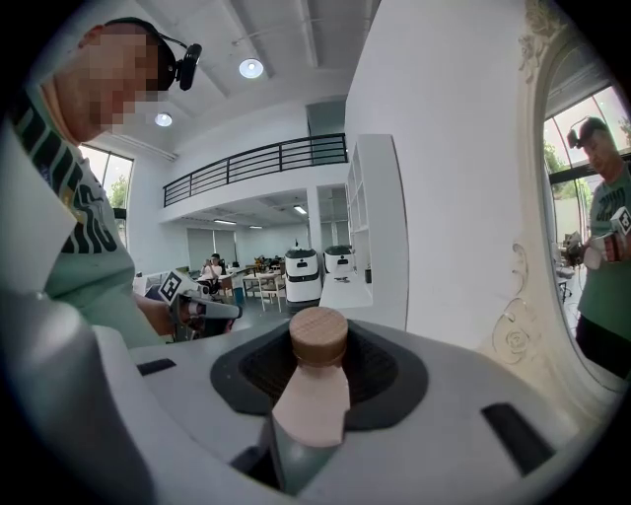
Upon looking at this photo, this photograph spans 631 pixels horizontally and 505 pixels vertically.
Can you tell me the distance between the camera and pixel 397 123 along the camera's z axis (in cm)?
69.5

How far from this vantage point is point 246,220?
577.3 cm

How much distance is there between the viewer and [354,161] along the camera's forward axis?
1.118 metres

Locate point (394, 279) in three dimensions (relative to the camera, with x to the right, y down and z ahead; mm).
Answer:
(499, 196, 894)

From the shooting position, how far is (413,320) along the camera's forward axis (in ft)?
2.657

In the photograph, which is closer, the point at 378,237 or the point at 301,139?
the point at 378,237

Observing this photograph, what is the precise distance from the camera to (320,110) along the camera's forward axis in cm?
325.5

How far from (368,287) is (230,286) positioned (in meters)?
3.855

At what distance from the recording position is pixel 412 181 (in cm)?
71.1

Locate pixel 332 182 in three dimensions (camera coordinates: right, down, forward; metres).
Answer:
(0.313, -1.395, 2.968)

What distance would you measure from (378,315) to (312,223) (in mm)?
2454

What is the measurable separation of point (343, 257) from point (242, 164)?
354.5 centimetres

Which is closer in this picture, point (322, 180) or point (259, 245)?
point (322, 180)

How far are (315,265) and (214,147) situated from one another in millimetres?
4700

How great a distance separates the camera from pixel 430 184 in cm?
56.1

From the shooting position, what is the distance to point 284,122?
321.0 centimetres

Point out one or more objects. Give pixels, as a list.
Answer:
- small bottle [314, 399]
- round wooden cap [318, 334]

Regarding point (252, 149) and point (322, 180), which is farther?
point (252, 149)
